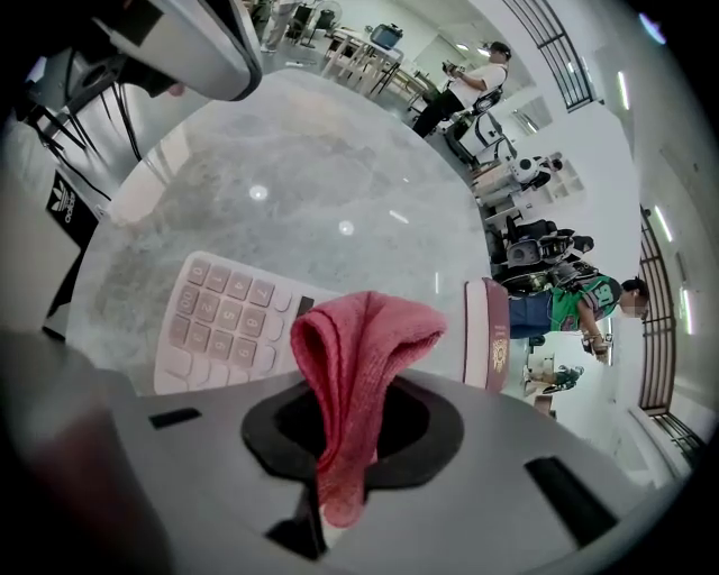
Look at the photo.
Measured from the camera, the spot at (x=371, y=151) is 240 mm away.
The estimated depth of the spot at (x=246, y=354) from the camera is 98 mm.
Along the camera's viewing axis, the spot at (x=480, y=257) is 370 mm out.
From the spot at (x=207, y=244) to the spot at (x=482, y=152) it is 4255 mm.
